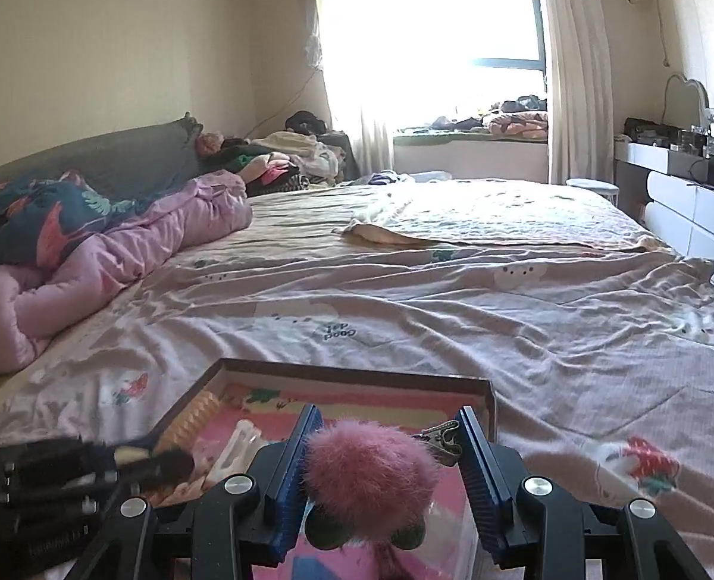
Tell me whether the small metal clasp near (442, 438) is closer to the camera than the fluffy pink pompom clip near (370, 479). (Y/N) N
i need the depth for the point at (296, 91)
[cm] 267.9 cm
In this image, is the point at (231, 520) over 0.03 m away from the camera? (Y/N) Y
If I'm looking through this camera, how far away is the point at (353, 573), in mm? 191 mm
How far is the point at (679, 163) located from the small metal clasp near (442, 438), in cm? 213.1 cm
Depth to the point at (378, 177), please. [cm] 238.2 cm
